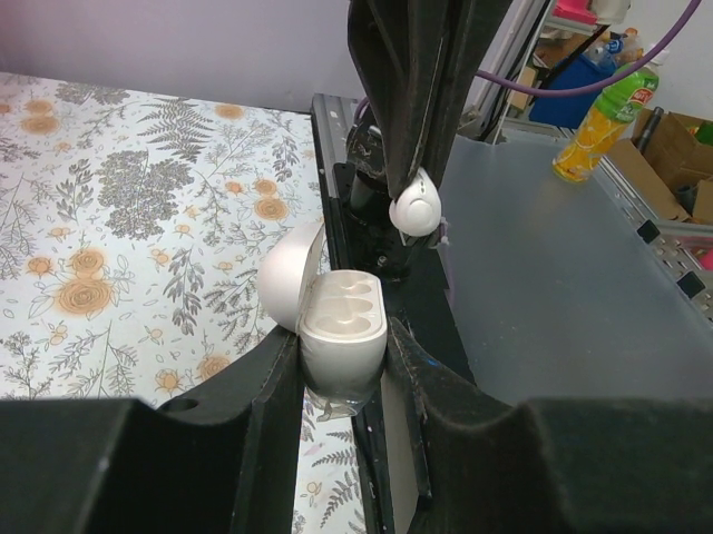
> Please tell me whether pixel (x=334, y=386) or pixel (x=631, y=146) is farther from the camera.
pixel (x=631, y=146)
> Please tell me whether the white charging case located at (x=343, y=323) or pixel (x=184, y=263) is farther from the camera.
pixel (x=184, y=263)
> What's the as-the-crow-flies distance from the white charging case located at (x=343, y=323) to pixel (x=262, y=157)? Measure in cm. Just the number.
51.6
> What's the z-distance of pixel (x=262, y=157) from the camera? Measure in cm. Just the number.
59.1
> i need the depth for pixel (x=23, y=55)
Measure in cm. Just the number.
60.8
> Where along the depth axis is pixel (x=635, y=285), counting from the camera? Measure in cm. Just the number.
60.1
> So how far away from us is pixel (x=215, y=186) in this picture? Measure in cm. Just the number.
53.1
